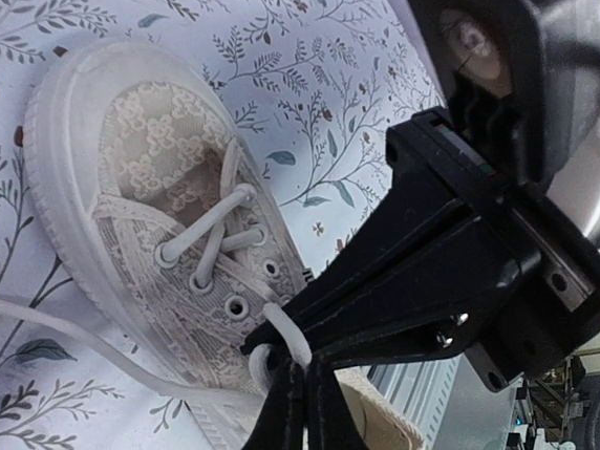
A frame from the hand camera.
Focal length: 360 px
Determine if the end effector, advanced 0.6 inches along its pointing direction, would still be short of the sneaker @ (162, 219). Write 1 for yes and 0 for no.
1

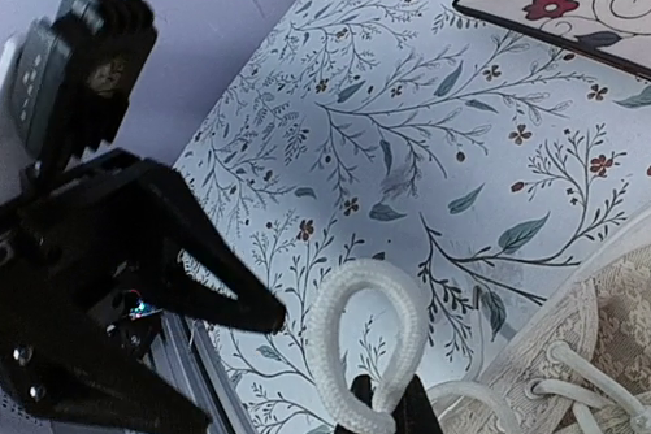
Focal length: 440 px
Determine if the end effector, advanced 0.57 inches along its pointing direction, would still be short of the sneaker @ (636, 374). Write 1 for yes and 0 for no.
1

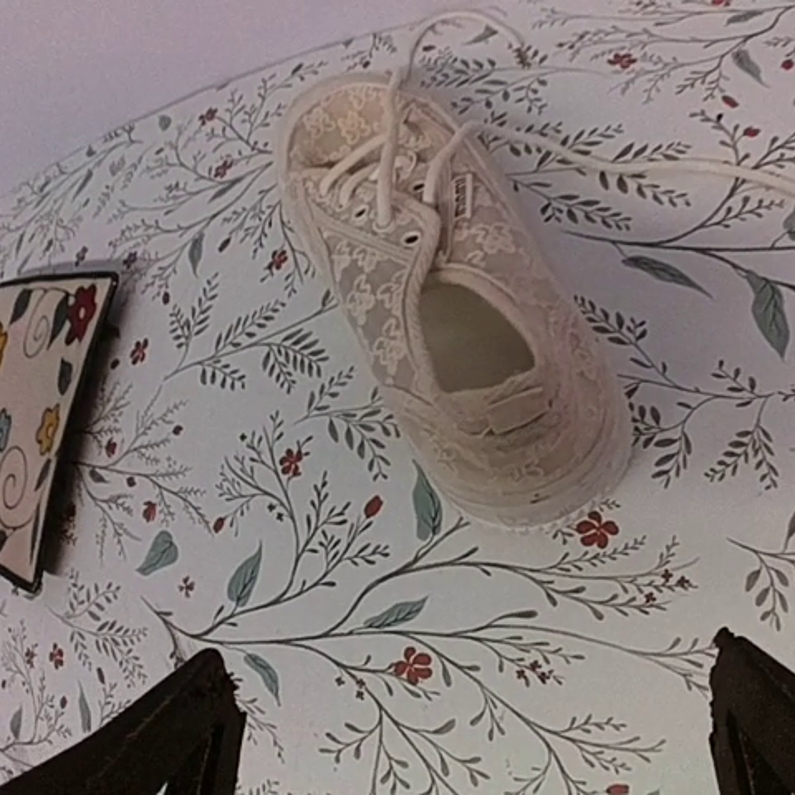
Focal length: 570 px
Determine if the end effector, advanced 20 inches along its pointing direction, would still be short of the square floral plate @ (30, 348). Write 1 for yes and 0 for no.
0

